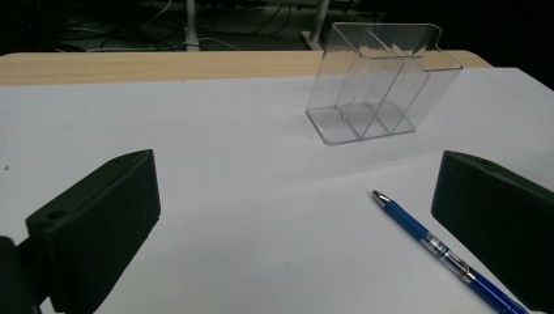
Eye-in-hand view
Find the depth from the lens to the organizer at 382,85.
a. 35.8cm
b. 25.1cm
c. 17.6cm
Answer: b
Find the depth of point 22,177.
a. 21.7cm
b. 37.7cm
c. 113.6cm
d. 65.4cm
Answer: a
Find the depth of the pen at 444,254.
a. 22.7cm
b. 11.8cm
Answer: a
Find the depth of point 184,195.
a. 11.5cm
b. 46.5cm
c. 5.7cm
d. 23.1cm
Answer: d
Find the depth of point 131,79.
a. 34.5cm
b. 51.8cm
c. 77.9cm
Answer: a
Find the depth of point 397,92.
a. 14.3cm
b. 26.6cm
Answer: b
